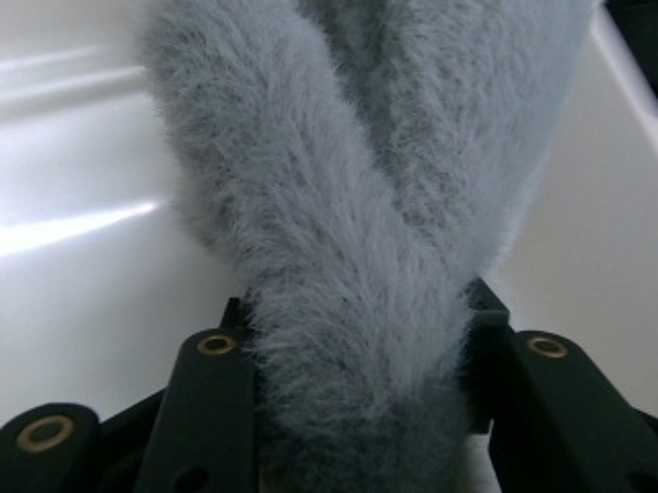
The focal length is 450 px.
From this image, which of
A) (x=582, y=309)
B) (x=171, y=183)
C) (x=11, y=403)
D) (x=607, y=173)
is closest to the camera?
(x=11, y=403)

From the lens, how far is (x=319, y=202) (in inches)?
3.05

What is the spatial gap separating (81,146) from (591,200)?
9.81 inches

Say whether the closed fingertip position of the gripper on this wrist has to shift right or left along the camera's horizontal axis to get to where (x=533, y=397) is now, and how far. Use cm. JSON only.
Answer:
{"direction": "right", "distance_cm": 2.4}

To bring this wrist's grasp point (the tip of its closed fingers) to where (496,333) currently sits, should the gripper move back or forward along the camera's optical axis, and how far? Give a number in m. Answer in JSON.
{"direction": "back", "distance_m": 0.032}

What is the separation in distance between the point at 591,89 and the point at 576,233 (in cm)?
9.4

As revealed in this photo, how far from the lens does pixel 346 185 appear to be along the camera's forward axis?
7.8 cm

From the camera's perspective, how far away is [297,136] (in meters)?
0.079

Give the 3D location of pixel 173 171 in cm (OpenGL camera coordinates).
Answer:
(-6.1, 2.9, -17.2)

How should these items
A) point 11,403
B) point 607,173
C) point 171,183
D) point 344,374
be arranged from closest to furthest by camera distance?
point 344,374
point 11,403
point 171,183
point 607,173

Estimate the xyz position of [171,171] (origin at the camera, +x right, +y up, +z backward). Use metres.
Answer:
(-0.061, 0.029, -0.172)

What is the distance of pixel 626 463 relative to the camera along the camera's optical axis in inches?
2.09

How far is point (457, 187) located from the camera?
0.084 metres

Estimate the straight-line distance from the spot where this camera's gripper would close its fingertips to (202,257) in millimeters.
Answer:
77

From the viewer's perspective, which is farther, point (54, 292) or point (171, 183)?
point (171, 183)

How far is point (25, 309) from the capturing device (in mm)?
146

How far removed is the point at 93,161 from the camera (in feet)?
0.535

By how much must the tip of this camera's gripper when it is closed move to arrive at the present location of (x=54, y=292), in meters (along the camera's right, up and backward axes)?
(-0.100, -0.008, -0.036)

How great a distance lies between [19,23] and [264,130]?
143mm

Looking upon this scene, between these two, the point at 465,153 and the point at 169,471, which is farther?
the point at 465,153

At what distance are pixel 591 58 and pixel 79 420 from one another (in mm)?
319

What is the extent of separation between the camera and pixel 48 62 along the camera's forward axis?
0.163 meters

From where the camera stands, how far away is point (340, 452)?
73mm

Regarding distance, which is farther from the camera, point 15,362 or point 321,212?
point 15,362

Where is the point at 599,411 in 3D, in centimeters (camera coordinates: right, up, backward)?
(3.7, -2.3, -6.2)

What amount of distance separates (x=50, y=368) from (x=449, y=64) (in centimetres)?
15.0
